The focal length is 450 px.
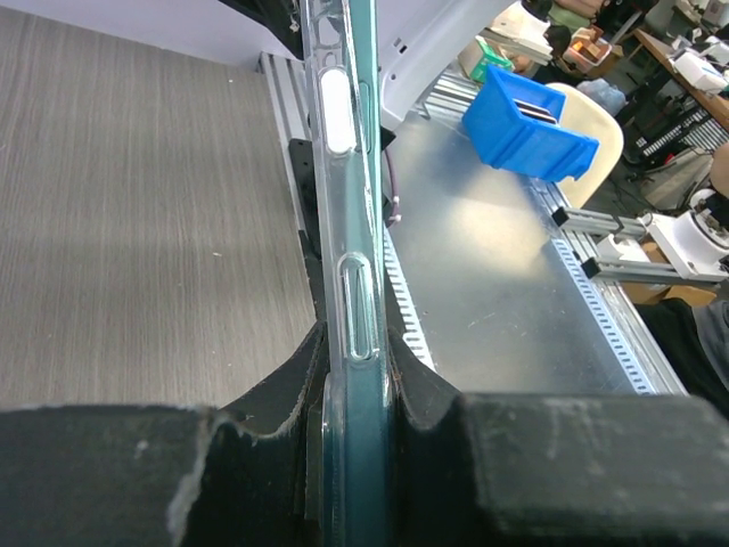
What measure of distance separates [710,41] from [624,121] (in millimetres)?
1103

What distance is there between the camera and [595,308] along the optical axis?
708mm

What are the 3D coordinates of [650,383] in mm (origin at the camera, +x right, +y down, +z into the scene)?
(424, 160, 658)

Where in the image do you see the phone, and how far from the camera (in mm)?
(367, 228), 84 mm

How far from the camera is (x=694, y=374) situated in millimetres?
869

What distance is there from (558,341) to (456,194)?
273 mm

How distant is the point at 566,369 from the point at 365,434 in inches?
23.30

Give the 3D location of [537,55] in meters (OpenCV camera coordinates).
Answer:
(0.503, -0.646, 1.299)

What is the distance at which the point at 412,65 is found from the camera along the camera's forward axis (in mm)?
427

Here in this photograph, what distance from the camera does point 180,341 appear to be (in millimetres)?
395

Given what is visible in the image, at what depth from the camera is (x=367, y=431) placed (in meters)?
0.076

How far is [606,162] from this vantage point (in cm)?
132.4

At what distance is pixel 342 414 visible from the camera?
0.076 m

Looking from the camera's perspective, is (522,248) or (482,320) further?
(522,248)

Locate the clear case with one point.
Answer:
(330,172)

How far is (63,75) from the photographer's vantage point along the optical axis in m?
0.513

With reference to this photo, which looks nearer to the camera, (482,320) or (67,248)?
(67,248)

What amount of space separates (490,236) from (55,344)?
0.570 meters

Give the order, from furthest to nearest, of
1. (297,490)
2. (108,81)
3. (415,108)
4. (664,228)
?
1. (664,228)
2. (415,108)
3. (108,81)
4. (297,490)
